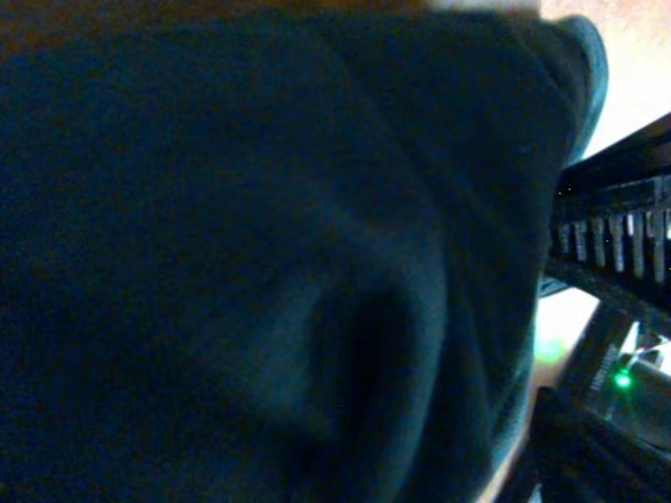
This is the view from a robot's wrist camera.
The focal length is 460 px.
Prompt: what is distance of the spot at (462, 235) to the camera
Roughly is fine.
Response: 8 centimeters

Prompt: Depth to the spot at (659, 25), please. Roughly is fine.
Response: 27 centimeters

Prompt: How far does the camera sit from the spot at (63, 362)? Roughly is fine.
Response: 6 centimeters

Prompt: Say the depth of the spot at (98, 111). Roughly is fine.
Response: 7 centimeters

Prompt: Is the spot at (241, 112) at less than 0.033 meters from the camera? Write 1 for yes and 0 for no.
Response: 0

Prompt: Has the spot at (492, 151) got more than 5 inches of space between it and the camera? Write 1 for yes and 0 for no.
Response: 0

